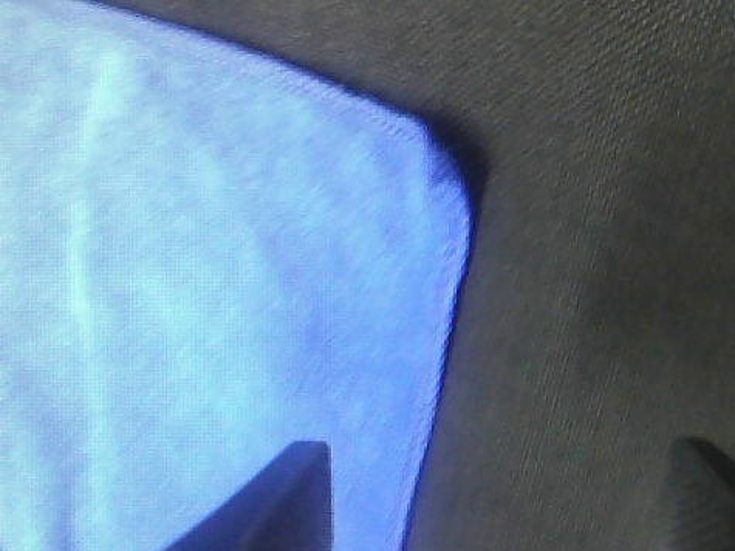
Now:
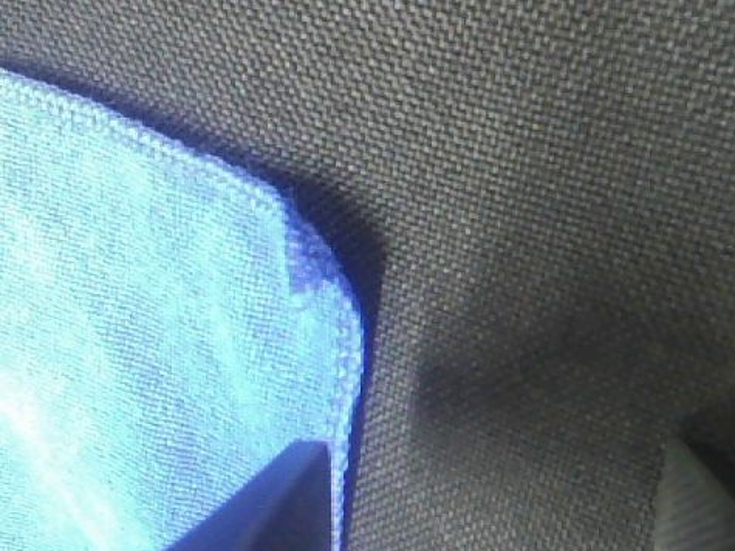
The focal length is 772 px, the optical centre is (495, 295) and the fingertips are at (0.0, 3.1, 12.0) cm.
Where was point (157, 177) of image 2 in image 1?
[314, 115]
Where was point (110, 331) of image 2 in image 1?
[265, 234]
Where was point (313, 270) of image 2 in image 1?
[436, 177]
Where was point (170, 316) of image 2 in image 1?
[312, 224]
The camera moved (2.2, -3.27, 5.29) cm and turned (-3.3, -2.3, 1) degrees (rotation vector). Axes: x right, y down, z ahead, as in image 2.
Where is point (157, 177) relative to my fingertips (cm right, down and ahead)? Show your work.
In image 1: (314, 115)
Lens distortion: small
With the camera's turn undone = (314, 115) rotated by (3.3, 2.3, -1) degrees = (340, 72)
Disparity in x = 340 - 157 = 183 px
Pixels from centre = 340 - 495 = -155 px
Depth = (focal length * move right - pixels from centre * move ahead) / disparity = (772 * 2.2 - (-155) * 5.29) / 183 = (1698.4 - (-819.95)) / 183 = 2518.35 / 183 = 13.8 cm
Right of the camera = (x - centre x) * depth / focal length = (157 - 495) * 13.8 / 772 = -6.0 cm
Down from the camera = (y - centre y) * depth / focal length = (177 - 295) * 13.8 / 772 = -2.1 cm
Offset = (right, down, depth) - fingertips = (-6.0, -2.1, 13.8) - (0.0, 3.1, 12.0) = (-6.0, -5.2, 1.8) cm
Would the fingertips close on that exact spot? no
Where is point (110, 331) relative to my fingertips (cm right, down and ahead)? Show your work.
In image 1: (265, 234)
Lens distortion: small
With the camera's turn undone = (265, 234) rotated by (3.3, 2.3, -1) degrees = (296, 194)
Disparity in x = 296 - 110 = 186 px
Pixels from centre = 296 - 495 = -199 px
Depth = (focal length * move right - pixels from centre * move ahead) / disparity = (772 * 2.2 - (-199) * 5.29) / 186 = (1698.4 - (-1052.71)) / 186 = 2751.11 / 186 = 14.8 cm
Right of the camera = (x - centre x) * depth / focal length = (110 - 495) * 14.8 / 772 = -7.4 cm
Down from the camera = (y - centre y) * depth / focal length = (331 - 295) * 14.8 / 772 = 0.7 cm
Offset = (right, down, depth) - fingertips = (-7.4, 0.7, 14.8) - (0.0, 3.1, 12.0) = (-7.4, -2.4, 2.8) cm
Would the fingertips close on that exact spot? no
